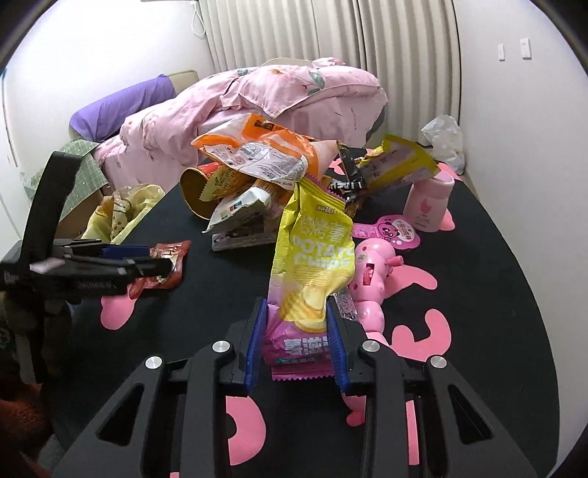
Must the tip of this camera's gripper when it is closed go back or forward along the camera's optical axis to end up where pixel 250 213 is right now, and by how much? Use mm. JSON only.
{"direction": "forward", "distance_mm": 74}

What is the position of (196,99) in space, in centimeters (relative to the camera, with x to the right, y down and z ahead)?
(-32.3, -48.8, 58.4)

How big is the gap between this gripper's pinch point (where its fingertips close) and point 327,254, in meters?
0.037

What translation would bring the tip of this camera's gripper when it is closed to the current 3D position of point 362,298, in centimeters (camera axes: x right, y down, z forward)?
(4.6, -0.1, 2.0)

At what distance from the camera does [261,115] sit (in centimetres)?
50.8

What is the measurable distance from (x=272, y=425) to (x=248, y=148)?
0.245 meters

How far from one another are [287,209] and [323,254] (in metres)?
0.034

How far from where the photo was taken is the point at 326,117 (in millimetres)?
517

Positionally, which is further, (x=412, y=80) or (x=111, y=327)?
(x=412, y=80)

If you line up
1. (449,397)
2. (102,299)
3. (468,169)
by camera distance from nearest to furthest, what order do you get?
1. (449,397)
2. (102,299)
3. (468,169)

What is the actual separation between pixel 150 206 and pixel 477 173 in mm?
1654

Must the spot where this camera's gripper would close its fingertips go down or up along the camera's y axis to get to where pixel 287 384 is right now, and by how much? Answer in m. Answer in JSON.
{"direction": "down", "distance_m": 0.055}

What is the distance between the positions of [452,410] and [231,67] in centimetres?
305.0

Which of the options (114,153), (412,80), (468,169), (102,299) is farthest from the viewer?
(412,80)

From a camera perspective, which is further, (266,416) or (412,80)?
(412,80)

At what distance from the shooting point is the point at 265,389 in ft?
0.431

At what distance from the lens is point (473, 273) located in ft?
0.607

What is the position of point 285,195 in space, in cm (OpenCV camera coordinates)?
(-0.8, -4.8, 20.9)

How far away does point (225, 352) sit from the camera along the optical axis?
0.236ft

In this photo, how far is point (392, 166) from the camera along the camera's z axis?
0.212 meters

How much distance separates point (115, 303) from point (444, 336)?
31.4 centimetres

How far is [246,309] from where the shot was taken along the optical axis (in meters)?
0.179

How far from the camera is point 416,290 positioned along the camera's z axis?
0.180 metres

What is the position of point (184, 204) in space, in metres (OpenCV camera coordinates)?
(-0.167, -0.066, 0.314)

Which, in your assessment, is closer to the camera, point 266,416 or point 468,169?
point 266,416

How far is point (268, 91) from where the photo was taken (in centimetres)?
43.6

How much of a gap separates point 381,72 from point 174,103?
184.9cm
